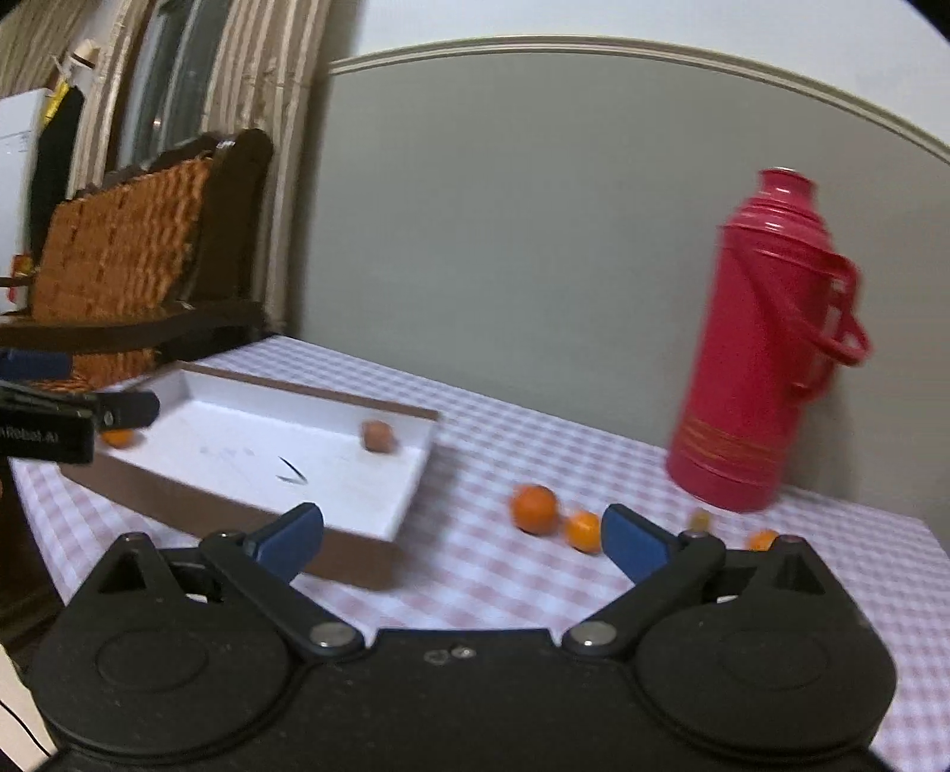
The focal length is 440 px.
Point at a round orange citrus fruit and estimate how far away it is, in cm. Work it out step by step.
Location: (535, 513)
Edge pixels: (535, 485), (535, 534)
Size in the image = 534 - 485 = 49 px
Actual size ≈ 3.9 cm
Distance = focal length · actual size / size in the image = 440 · 3.9 / 49 = 35.0 cm
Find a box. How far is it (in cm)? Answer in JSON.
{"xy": [236, 449], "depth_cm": 38.3}
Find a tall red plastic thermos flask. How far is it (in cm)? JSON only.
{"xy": [713, 459], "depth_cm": 41.1}
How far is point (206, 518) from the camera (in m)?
0.255
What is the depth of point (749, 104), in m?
0.398
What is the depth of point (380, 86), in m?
0.622
